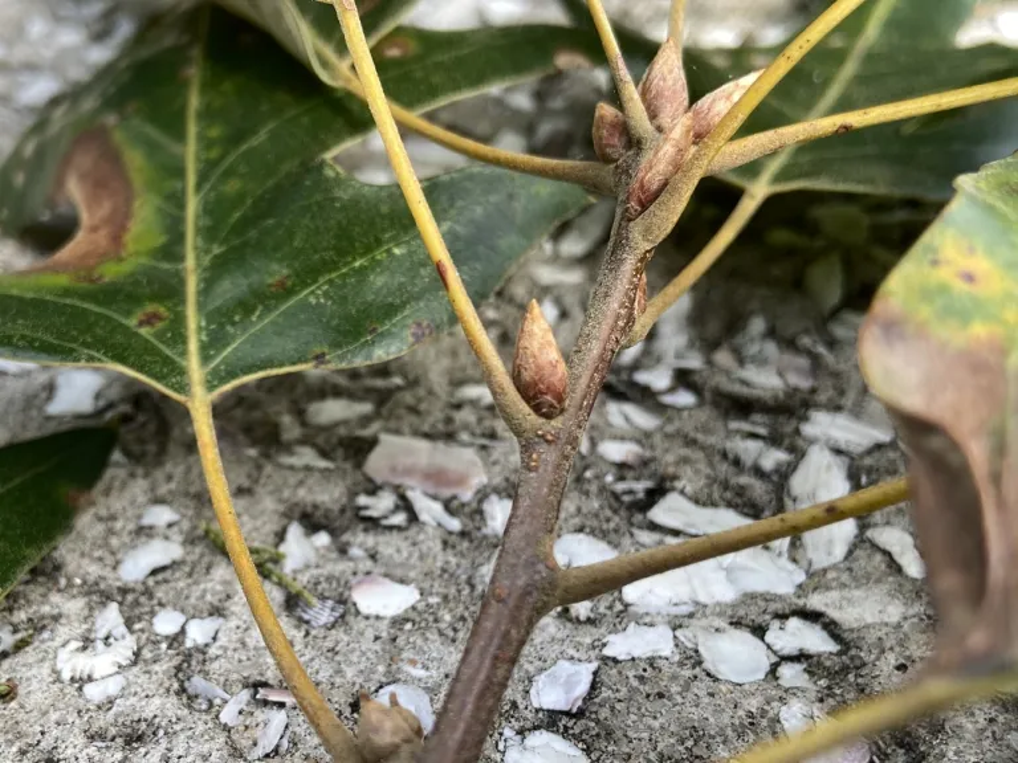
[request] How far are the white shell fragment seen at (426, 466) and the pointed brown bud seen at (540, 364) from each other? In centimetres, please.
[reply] Approx. 2.7 centimetres
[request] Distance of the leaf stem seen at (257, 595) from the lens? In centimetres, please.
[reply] Approx. 8.3 centimetres
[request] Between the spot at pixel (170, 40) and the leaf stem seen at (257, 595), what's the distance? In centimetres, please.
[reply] Approx. 5.7 centimetres
